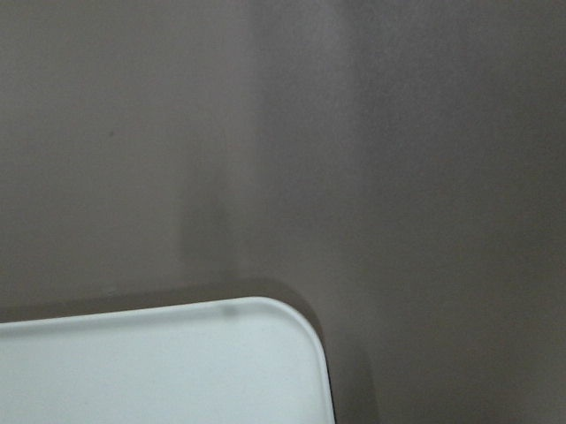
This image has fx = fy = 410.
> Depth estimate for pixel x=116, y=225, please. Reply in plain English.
From the viewpoint of this photo, pixel x=116, y=225 is 0.250 m away.
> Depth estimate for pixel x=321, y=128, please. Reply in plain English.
From the viewpoint of this photo, pixel x=321, y=128 is 0.220 m away.
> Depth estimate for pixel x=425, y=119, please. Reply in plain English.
From the viewpoint of this photo, pixel x=425, y=119 is 0.207 m away.
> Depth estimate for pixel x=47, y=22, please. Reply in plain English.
From the viewpoint of this photo, pixel x=47, y=22 is 0.266 m away.
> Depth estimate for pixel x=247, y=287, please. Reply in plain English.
From the viewpoint of this photo, pixel x=247, y=287 is 0.229 m away.
